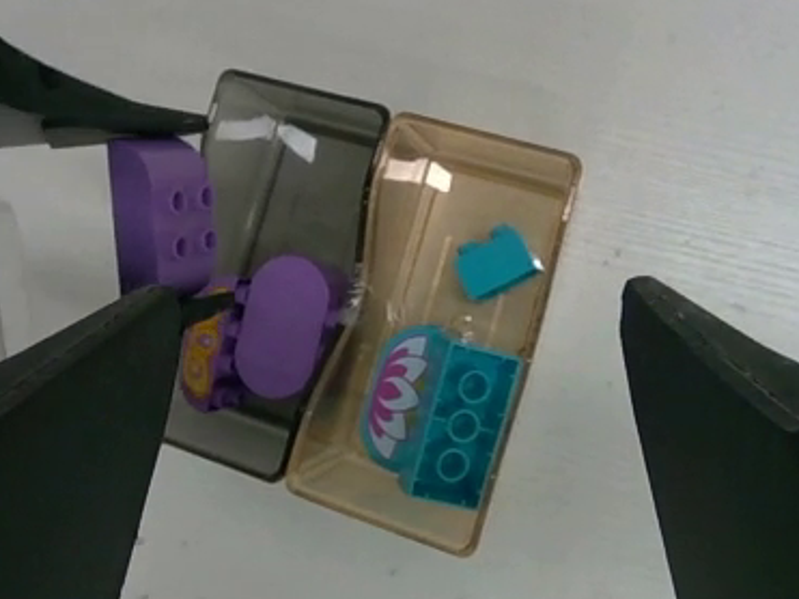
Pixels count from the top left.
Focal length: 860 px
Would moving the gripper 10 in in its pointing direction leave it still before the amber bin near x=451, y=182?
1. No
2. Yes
1
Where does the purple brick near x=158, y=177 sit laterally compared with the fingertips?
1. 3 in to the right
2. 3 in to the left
2
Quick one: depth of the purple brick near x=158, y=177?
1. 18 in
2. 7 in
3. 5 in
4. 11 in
4
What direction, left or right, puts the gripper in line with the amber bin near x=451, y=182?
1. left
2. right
2
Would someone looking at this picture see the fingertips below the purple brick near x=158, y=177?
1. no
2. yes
2
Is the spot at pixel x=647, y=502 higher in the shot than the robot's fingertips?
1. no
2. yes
1
